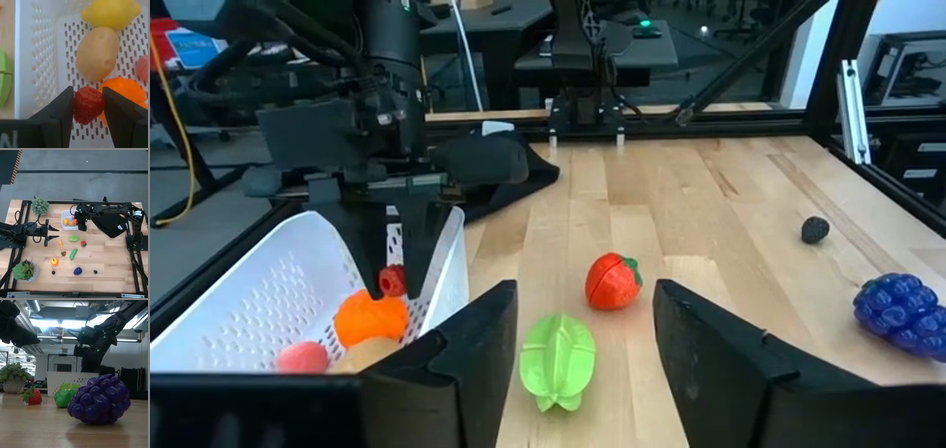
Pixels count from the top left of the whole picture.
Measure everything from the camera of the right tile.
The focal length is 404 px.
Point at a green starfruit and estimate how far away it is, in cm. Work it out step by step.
Location: (557, 358)
Endpoints: (557, 313), (557, 406)
Size in the image = 406 - 313 = 93 px
Actual size ≈ 6.2 cm
Distance = focal length × actual size / size in the image = 404 × 6.2 / 93 = 26.9 cm
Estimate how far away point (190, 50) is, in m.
1.709
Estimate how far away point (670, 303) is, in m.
0.092
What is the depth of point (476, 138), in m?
0.251
